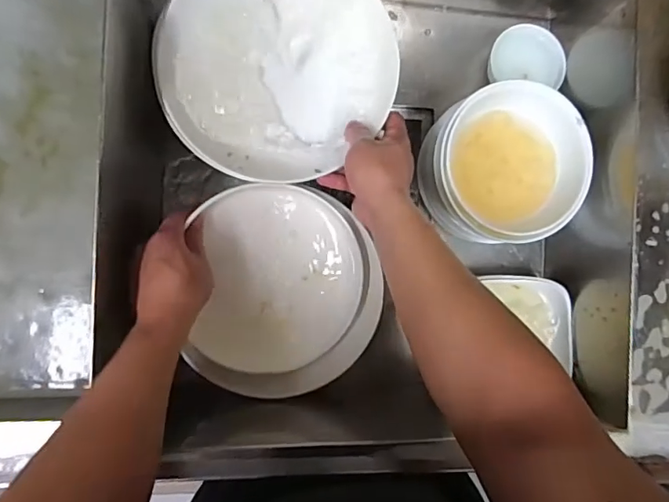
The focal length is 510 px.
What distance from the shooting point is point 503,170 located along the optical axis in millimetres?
620

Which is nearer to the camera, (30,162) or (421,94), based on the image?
(30,162)

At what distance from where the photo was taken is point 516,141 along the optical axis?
61.4 centimetres

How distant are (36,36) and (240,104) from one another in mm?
209

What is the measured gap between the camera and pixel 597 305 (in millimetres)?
585

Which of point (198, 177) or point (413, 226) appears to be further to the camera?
point (198, 177)

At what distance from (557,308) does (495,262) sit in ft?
0.360

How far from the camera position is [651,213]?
0.520 m

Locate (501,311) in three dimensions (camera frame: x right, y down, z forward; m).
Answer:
(0.136, 0.049, 0.397)

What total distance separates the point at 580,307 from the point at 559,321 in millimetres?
39

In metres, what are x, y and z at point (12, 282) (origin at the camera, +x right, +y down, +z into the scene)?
(-0.319, 0.031, 0.547)

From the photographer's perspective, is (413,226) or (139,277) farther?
(139,277)

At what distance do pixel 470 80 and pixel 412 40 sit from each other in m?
0.102

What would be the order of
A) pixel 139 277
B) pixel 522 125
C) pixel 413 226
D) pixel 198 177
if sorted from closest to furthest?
pixel 413 226 < pixel 139 277 < pixel 522 125 < pixel 198 177

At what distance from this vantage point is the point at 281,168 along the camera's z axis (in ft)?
1.887

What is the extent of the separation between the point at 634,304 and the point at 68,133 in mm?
629

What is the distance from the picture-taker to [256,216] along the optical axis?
2.053 ft

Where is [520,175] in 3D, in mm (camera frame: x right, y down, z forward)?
(236, -96, 615)

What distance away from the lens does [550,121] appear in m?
0.587

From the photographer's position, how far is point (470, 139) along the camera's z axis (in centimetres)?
61.5

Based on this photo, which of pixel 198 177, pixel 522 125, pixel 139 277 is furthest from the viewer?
pixel 198 177

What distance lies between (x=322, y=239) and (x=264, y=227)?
0.072 meters

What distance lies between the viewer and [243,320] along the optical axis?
63.6 cm
